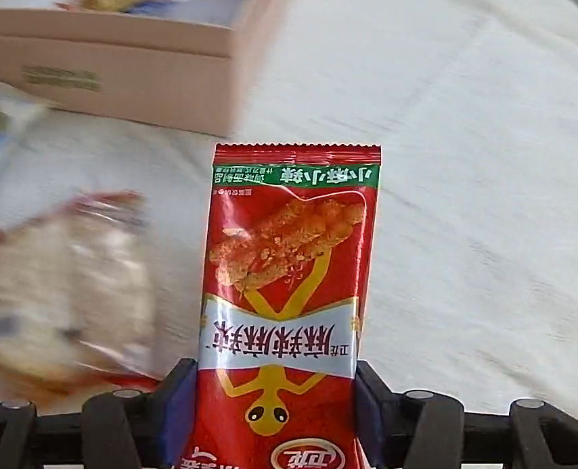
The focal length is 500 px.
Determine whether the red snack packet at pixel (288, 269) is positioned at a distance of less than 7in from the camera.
yes
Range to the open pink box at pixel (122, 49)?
Roughly 22.1cm.
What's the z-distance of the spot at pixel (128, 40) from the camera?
The depth is 21.8cm.
